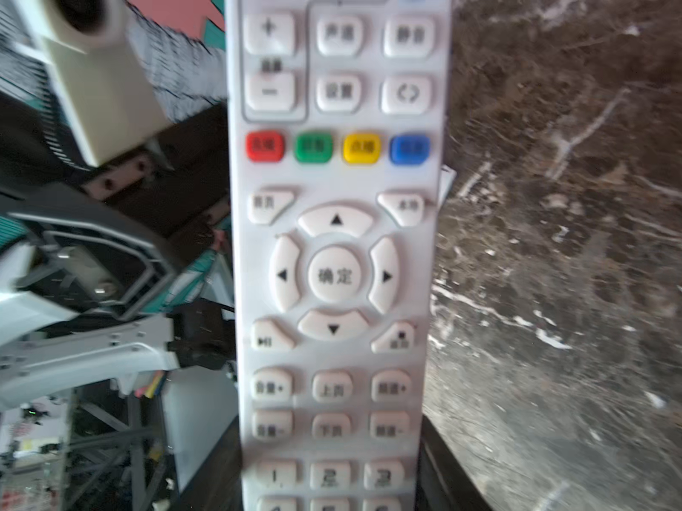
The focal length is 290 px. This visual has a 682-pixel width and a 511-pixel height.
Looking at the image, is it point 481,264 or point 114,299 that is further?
point 481,264

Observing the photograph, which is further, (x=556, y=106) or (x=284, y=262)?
(x=556, y=106)

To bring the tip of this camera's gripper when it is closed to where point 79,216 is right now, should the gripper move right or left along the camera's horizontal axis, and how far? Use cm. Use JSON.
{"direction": "left", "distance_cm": 9.7}

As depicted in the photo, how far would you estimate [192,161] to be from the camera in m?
0.18

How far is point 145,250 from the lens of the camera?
10.6 centimetres

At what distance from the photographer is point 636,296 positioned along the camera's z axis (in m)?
0.20

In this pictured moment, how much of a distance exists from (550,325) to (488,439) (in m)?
0.10

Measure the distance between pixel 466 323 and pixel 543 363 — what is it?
6.2 cm

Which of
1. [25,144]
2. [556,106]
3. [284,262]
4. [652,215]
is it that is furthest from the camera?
[556,106]

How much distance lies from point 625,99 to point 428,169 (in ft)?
0.85

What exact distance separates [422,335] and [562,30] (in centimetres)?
32.1

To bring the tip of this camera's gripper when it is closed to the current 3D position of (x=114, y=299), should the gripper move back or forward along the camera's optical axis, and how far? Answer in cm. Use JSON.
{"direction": "forward", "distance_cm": 4.2}

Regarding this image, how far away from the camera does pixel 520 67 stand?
0.28m

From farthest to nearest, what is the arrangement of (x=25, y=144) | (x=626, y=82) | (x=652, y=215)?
(x=626, y=82) > (x=652, y=215) > (x=25, y=144)

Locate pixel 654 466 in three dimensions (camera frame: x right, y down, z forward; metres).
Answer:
(0.190, 0.120, 0.180)

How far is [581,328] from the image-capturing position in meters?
0.21

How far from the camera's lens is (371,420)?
0.07 m

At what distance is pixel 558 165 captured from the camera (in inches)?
9.59

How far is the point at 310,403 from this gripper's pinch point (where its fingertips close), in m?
0.03

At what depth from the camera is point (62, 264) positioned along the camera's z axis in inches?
4.95

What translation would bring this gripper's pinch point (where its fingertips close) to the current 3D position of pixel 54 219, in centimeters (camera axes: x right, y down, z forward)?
(-10.6, -6.7, 1.4)

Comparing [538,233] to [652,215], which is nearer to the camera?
[652,215]

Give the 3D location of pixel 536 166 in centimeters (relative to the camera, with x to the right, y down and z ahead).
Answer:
(16.5, -7.0, 25.5)

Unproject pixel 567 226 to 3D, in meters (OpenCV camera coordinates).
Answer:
(0.174, -0.020, 0.232)

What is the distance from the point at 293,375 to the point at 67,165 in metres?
0.22

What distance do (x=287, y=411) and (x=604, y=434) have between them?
240mm

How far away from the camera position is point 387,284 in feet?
0.22
